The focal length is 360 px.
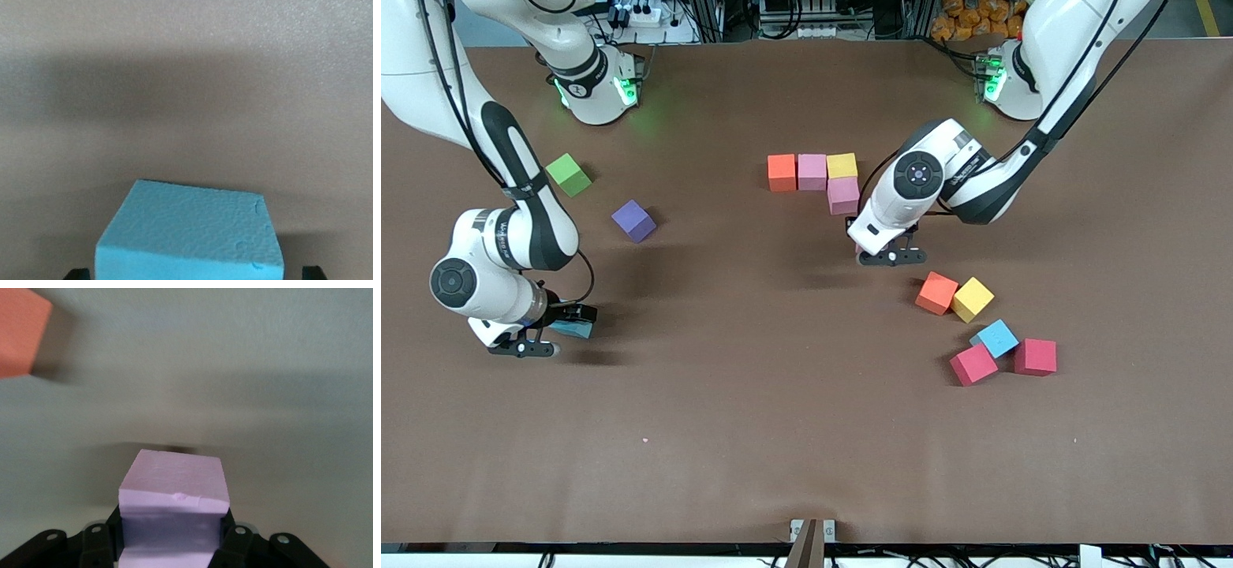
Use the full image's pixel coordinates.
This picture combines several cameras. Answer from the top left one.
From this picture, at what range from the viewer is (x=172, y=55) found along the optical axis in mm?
152

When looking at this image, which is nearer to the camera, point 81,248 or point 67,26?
point 67,26

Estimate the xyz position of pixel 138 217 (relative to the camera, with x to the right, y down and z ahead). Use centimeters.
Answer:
(-1.7, 2.8, 13.3)

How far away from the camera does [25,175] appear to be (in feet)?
0.565

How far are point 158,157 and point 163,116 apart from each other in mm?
19

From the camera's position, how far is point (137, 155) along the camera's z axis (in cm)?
16.5

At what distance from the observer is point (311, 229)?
6.52 inches

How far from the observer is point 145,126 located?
161mm

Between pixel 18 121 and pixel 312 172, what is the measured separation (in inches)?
5.25

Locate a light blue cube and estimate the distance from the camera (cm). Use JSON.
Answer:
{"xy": [188, 275], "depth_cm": 11.2}

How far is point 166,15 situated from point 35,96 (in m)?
0.067

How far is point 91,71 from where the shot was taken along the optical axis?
157 millimetres

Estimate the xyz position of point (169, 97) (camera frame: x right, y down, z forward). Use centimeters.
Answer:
(-0.7, -1.8, 15.7)

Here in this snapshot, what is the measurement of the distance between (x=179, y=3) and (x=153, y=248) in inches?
3.76

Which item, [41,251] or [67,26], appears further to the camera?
[41,251]

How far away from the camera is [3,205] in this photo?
17.7cm

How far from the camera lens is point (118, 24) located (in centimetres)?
15.1

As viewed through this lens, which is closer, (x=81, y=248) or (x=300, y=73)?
(x=300, y=73)
